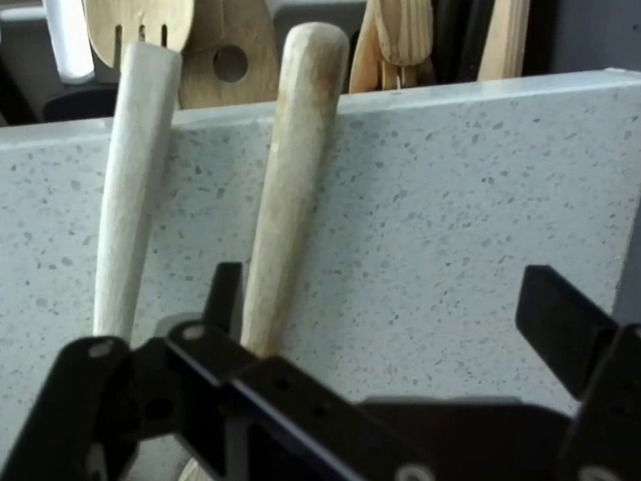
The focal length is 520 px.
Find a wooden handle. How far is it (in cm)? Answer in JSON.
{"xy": [288, 192], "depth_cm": 20.5}
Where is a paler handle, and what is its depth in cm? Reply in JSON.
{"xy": [123, 206], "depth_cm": 19.0}
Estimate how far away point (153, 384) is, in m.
0.111
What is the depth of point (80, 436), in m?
0.084
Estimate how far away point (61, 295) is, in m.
0.215
